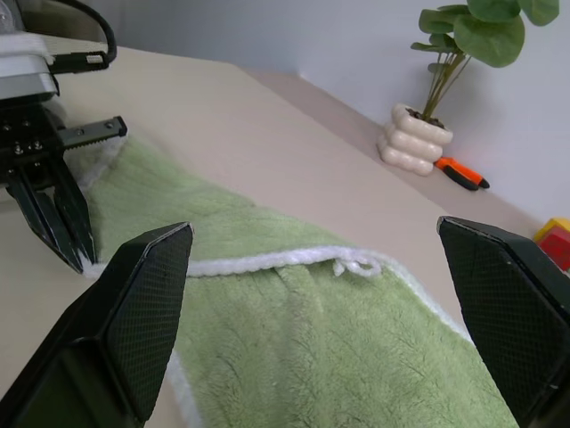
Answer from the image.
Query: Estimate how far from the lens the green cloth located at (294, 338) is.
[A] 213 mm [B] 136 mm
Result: A
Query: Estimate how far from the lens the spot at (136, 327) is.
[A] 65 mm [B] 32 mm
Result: A
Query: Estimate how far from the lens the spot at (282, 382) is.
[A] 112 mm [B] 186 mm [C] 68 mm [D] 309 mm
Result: B
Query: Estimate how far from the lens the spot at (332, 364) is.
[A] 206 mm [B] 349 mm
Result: A
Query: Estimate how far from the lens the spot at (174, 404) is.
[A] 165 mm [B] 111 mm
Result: A
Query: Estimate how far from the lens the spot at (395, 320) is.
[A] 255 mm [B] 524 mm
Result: A
